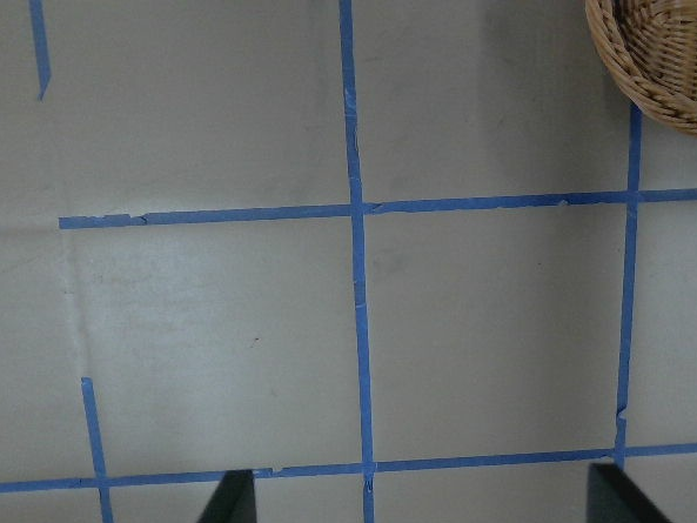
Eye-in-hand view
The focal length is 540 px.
the wicker basket at <676, 55> in-plane fingertip correction	227 mm to the right / 213 mm up
camera range to the wicker basket at <676, 55>	434 mm
